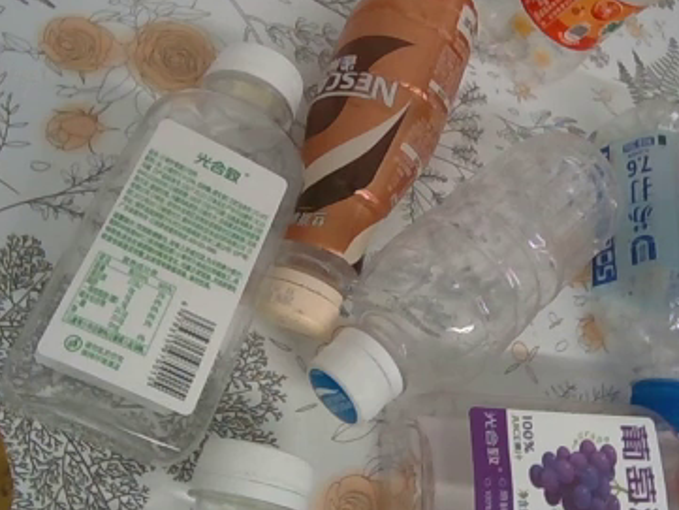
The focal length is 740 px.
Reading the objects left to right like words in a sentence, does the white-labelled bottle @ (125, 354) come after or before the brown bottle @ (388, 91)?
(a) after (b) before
(b)
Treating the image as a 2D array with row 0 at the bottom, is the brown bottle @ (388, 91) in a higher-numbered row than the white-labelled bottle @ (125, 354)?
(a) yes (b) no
(a)
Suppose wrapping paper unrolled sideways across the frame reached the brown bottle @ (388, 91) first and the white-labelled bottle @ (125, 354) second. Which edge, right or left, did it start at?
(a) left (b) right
(b)
